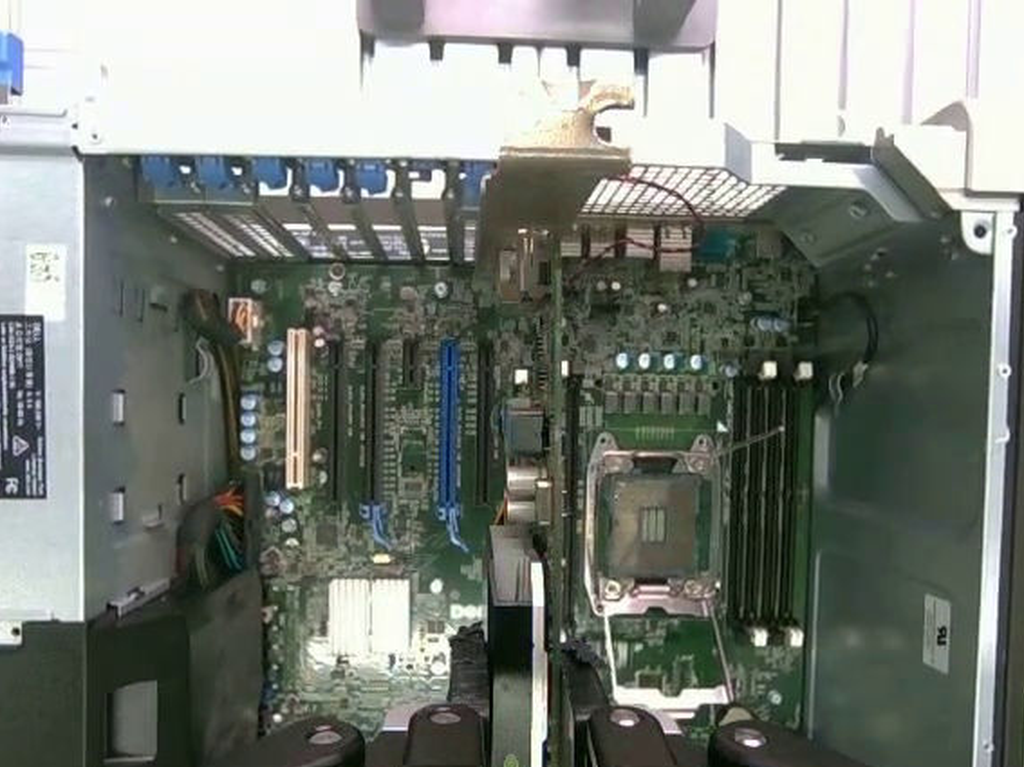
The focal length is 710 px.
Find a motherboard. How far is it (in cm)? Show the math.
Pixel: (394, 379)
Edges: (263, 514), (807, 476)
Size in the image = √((807 − 263)² + (514 − 476)²) = 545 px
Real size ≈ 30.6 cm
Distance = focal length × real size / size in the image = 710 × 30.6 / 545 = 39.9 cm
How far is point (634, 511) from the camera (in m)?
0.399
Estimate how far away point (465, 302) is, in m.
0.394
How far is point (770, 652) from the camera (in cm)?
40.5
